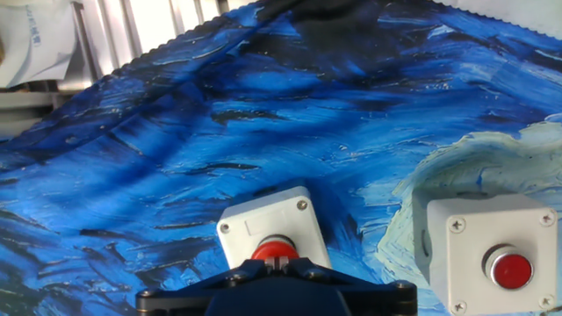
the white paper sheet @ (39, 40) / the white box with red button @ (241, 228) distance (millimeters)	228
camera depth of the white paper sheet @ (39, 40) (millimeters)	326
